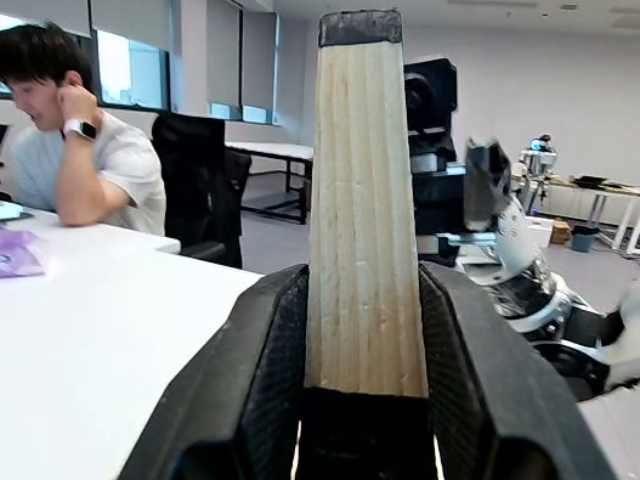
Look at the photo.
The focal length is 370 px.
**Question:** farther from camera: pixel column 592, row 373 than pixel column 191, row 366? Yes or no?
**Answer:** yes

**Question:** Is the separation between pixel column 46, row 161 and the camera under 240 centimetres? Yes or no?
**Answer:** yes

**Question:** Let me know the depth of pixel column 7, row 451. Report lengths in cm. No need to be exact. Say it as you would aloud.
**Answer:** thirty-three centimetres

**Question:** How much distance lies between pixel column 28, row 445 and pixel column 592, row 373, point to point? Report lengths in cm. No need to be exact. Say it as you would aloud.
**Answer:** forty-nine centimetres

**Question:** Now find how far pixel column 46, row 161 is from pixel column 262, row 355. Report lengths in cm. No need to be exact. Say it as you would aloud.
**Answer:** one hundred fifteen centimetres

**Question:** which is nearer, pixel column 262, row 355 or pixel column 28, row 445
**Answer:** pixel column 262, row 355

